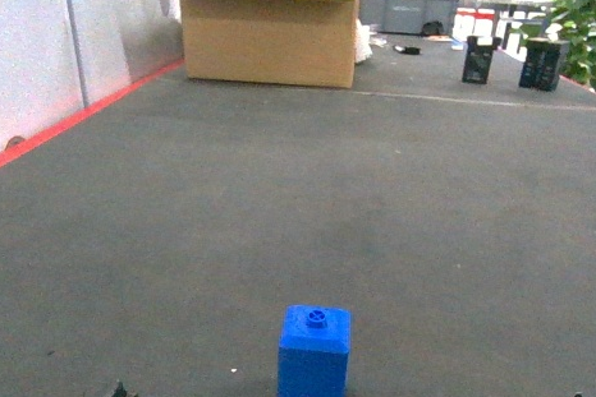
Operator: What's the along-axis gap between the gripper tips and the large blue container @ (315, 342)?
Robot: 18.3 cm.
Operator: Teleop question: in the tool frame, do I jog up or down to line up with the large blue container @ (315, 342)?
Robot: Down.
